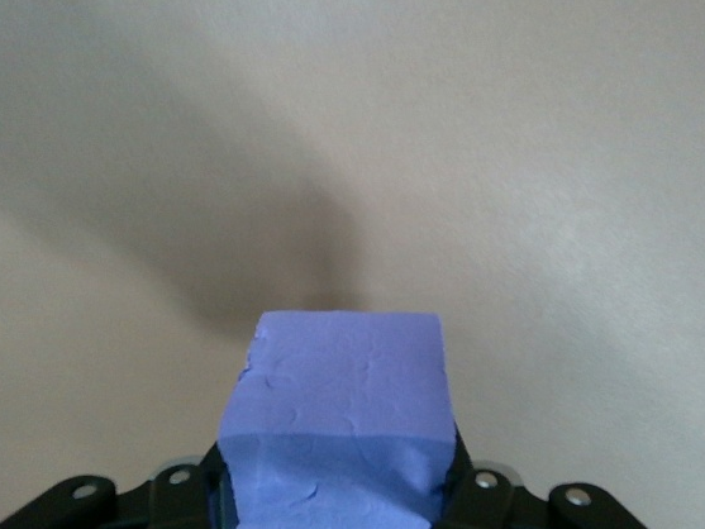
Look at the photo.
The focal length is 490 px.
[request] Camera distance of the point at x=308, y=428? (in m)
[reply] ~0.119 m
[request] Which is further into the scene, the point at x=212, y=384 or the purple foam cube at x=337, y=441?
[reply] the point at x=212, y=384
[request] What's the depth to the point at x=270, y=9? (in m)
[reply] ~0.190 m
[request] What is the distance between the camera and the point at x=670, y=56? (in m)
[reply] ~0.190 m
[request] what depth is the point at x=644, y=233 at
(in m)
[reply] ~0.215 m
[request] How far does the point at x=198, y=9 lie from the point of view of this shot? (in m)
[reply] ~0.191 m
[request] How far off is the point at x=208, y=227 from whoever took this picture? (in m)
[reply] ~0.220 m
